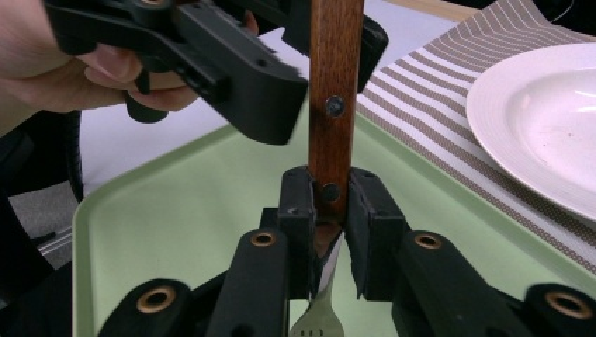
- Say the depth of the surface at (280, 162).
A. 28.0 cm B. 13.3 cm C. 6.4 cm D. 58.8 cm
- A
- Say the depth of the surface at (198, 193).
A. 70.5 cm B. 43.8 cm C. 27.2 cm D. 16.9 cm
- C
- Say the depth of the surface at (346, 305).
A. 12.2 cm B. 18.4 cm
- B
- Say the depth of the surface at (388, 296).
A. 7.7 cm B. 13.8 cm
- A
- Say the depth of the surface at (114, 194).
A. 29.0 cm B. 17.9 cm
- A
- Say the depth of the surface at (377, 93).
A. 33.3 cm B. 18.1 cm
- A
